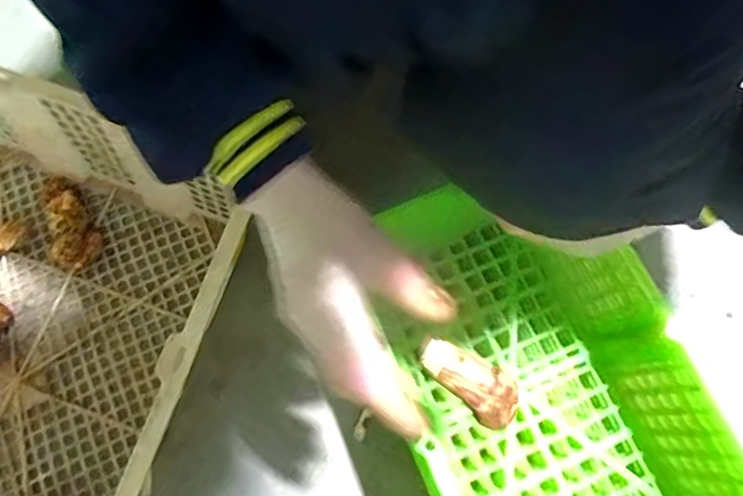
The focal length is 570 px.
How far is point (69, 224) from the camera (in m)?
0.550
